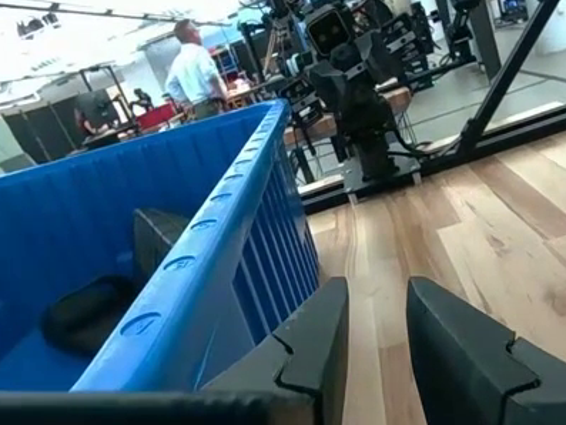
What's the camera-distance offset of the point at <551, 257> beyond the point at <270, 411>? Give it in inches. Tell me briefly.
=> The point at <551, 257> sits 14.2 inches further back.
Is the point at <362, 331> or the point at <87, 226> the nearer one? Tell me briefly.
=> The point at <362, 331>.
From this vantage point, how far off is the point at <415, 297>? Give it in inches. Tell me briefly.
=> Estimated at 3.7 inches.
Tell me how far into the scene the point at <348, 176> sits, measured from the camera. Give it in inches. Tell me briefly.
=> Looks like 30.9 inches.
For the log: distance between the point at <348, 176> and the point at <551, 257>? Give it in inches. Tell me briefly.
=> That's roughly 16.8 inches.
